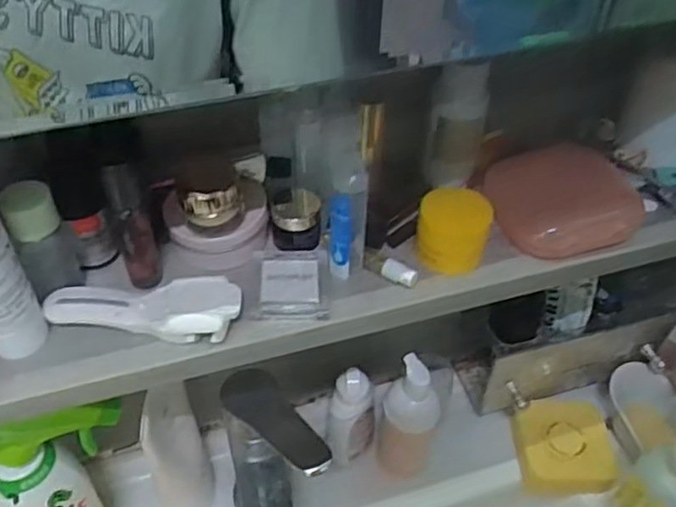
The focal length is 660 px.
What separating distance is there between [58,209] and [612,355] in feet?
1.719

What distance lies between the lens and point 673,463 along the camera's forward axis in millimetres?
508

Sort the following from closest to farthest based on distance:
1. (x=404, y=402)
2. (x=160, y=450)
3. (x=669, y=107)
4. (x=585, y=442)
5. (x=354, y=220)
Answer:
(x=354, y=220)
(x=669, y=107)
(x=160, y=450)
(x=404, y=402)
(x=585, y=442)

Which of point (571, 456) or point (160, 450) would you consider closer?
point (160, 450)

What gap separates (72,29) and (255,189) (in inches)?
12.78

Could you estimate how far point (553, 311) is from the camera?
24.16 inches

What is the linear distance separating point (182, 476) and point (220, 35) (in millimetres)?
393

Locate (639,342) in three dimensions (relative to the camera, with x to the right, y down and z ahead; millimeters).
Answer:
(283, 84, 637)

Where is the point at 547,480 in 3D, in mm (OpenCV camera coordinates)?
(190, 206, 612)

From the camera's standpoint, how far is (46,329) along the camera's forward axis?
339 mm

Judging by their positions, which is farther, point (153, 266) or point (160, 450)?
point (160, 450)

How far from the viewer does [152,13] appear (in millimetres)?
576

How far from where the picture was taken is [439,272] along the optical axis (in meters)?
0.374

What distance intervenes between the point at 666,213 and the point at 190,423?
0.377m

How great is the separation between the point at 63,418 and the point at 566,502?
17.47 inches

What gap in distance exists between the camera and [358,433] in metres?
0.598

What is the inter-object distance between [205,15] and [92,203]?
329 mm

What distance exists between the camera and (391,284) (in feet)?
1.206

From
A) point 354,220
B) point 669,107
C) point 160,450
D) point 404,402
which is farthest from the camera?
point 404,402

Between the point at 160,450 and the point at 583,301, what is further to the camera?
the point at 583,301

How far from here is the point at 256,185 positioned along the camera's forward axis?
0.376 m

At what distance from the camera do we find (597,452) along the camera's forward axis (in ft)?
2.011

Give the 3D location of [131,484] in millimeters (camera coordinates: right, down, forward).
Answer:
(-190, 213, 600)
